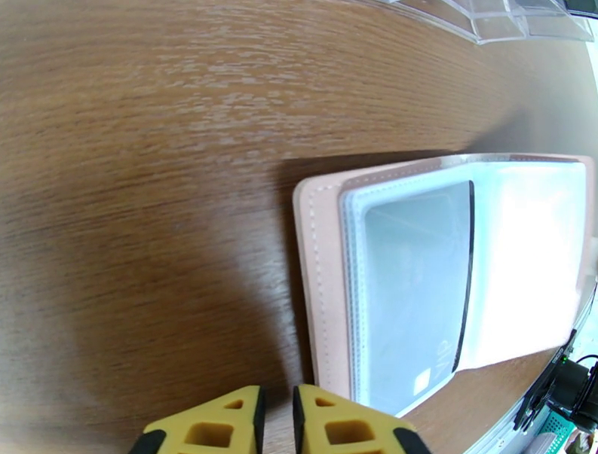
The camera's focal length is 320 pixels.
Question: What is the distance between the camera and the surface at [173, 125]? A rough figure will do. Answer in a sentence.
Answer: Its depth is about 0.07 metres.

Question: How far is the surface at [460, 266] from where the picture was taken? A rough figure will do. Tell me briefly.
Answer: 0.11 metres.

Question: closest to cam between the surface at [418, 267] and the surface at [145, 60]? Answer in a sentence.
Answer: I'd say the surface at [145, 60].

